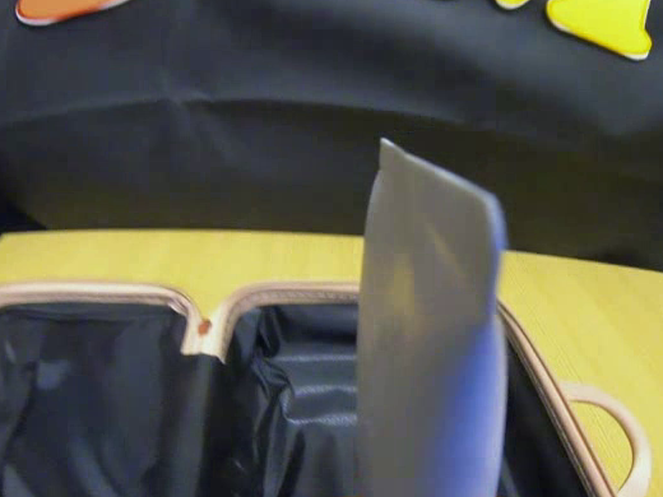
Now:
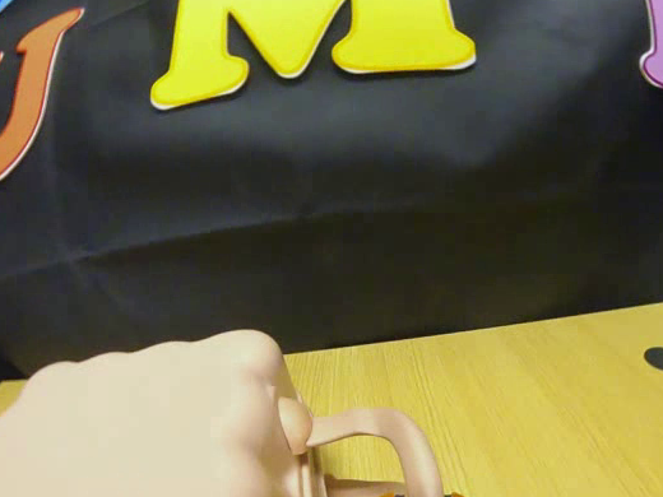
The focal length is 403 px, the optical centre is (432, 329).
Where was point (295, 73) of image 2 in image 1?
[511, 5]
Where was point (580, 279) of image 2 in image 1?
[633, 242]
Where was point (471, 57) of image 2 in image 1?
[645, 53]
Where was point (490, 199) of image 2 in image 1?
[607, 162]
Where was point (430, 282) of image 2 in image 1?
[535, 211]
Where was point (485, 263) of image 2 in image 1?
[579, 208]
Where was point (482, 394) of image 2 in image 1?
[563, 314]
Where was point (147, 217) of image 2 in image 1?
[302, 76]
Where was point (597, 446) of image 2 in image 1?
[646, 372]
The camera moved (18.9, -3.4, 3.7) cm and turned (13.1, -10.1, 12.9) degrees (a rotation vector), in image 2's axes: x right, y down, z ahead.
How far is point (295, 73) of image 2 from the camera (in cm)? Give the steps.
In image 1: (511, 5)
Lens distortion: too large to triangulate
Estimated depth ≈ 30.0 cm
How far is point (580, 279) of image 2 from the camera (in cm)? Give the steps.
In image 1: (633, 242)
Lens distortion: too large to triangulate
Estimated depth ≈ 48.9 cm
